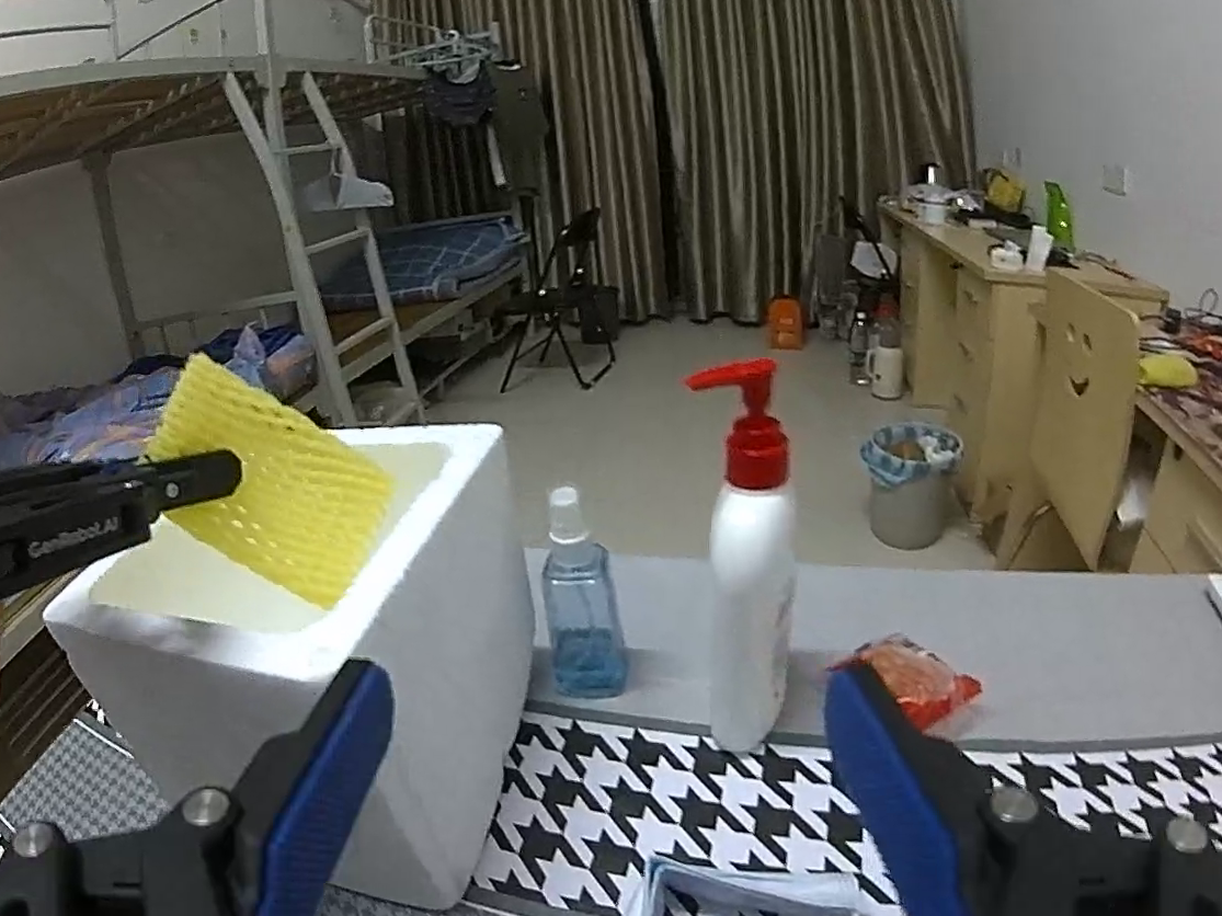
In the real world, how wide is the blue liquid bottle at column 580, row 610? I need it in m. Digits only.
0.039

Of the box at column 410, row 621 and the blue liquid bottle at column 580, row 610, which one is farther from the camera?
blue liquid bottle

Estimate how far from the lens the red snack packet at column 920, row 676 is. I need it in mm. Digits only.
325

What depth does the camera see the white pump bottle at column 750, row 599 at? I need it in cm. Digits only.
28.0

